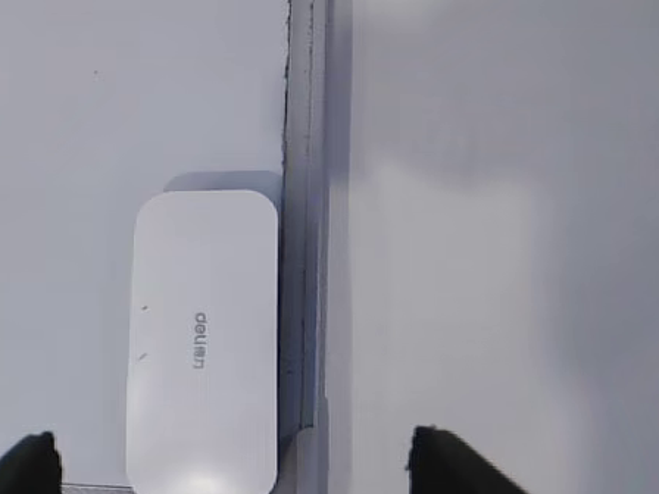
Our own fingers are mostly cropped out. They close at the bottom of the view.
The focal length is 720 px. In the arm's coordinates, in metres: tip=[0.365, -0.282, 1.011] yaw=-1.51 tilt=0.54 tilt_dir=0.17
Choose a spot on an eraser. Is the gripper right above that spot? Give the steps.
Eraser: pixel (205, 349)
Where the gripper would land: (251, 437)
Offset right in the picture ≈ -0.018 m
Offset up in the picture ≈ 0.035 m
Picture right, in the arm's axes = (cos(yaw), sin(yaw)) = (cos(-1.51), sin(-1.51)) = (0.061, -0.998)
Picture up, in the arm's axes = (-sin(yaw), cos(yaw)) = (0.998, 0.061)
Move = offset right × picture right + offset up × picture up = -0.018 × (0.061, -0.998) + 0.035 × (0.998, 0.061) = (0.034, 0.020) m
Target = tip + move = (0.365, -0.282) + (0.034, 0.020) = (0.399, -0.262) m
Distance to move = √(0.034² + 0.020²) = 0.039 m
Lined up (within 0.02 m)? 0.039 ≥ 0.02, so no
